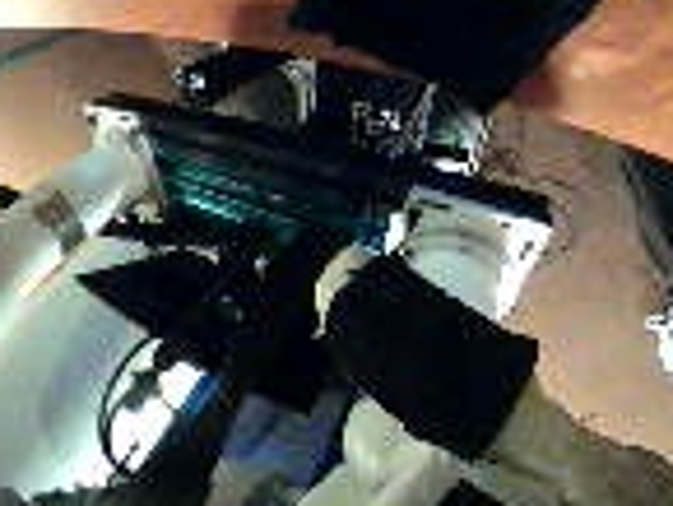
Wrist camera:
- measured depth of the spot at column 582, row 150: 33.1 inches
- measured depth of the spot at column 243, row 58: 16.7 inches
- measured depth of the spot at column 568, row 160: 34.6 inches
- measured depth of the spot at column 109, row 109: 15.7 inches
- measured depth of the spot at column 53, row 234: 13.6 inches
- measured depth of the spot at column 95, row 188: 15.1 inches
